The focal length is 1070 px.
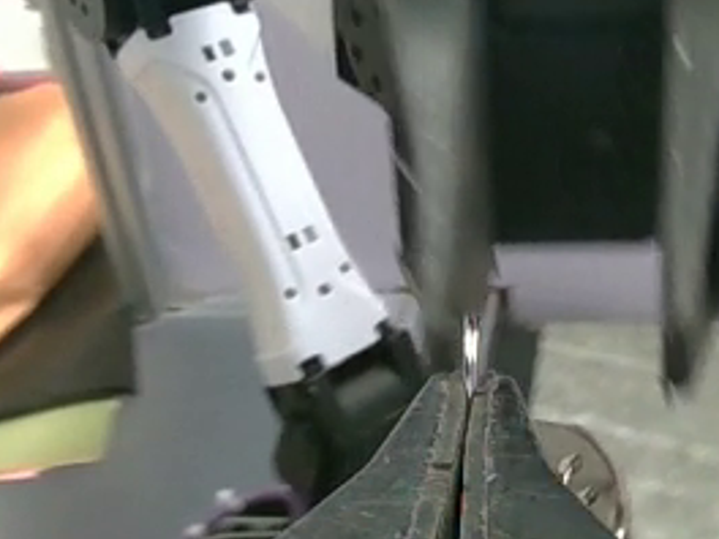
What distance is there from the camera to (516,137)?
0.767 feet

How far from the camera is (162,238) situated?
919mm

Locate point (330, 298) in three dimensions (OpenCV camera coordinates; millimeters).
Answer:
(-14, 15, 568)

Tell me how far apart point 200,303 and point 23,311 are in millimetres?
147

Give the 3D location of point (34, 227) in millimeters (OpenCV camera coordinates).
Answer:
(-277, -37, 968)

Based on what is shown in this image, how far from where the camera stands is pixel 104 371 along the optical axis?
0.856 metres

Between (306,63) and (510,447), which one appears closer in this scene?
(510,447)

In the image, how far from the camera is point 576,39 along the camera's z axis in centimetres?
22.4

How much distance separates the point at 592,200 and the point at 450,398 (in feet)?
0.384

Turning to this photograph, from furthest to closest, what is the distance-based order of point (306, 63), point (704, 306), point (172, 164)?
point (172, 164) → point (306, 63) → point (704, 306)

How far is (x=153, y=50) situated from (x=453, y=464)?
469mm

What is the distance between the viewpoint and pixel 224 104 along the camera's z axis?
1.809 feet

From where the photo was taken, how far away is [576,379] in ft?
2.564

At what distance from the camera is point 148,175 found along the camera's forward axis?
89.4 cm

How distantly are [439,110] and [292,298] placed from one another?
37.2 cm

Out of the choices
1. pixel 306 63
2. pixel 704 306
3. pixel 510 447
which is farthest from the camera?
pixel 306 63

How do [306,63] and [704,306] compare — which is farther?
[306,63]

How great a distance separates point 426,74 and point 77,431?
655 millimetres

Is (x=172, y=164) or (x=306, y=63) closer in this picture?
(x=306, y=63)

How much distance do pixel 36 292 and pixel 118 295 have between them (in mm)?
68

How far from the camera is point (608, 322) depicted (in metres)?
0.858

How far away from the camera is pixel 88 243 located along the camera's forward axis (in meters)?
1.029

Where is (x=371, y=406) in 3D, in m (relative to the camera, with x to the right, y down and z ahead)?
(0.008, 0.072, 0.569)
